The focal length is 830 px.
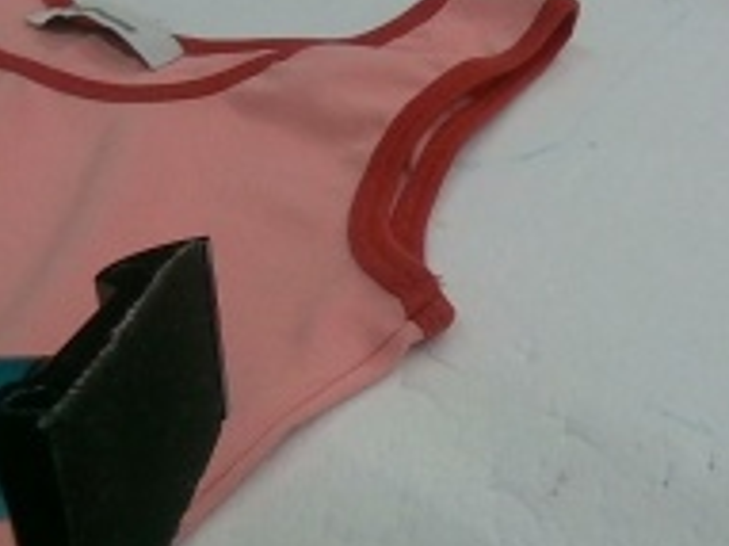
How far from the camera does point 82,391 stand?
76 mm

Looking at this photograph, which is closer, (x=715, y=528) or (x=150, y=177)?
(x=715, y=528)

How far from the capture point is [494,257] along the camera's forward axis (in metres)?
0.20

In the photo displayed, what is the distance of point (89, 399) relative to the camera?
0.250ft

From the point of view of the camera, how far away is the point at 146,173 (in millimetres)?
219

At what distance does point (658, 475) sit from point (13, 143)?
0.18 metres

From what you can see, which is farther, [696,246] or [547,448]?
[696,246]

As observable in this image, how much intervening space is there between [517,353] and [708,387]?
4.1 cm

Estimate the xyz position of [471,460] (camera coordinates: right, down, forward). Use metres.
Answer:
(0.020, 0.035, 0.154)

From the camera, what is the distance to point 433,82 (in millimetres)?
245

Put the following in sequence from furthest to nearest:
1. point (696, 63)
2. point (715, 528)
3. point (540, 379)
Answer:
point (696, 63), point (540, 379), point (715, 528)

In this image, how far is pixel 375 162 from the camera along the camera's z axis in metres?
0.22

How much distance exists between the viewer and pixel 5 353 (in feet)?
0.56

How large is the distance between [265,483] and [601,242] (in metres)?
0.11

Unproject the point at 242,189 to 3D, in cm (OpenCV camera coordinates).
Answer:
(-3.0, -2.1, 21.5)

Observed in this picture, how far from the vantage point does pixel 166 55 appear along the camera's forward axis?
27.1cm

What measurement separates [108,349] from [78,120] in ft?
0.57

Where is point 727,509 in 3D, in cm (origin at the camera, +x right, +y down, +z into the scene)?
(6.6, 4.3, 14.5)

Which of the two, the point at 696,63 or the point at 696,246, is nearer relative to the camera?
the point at 696,246

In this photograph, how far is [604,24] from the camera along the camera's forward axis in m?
0.30

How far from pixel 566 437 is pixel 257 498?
0.06 metres

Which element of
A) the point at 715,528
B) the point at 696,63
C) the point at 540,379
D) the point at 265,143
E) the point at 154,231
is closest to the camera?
the point at 715,528

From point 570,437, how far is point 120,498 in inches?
3.95
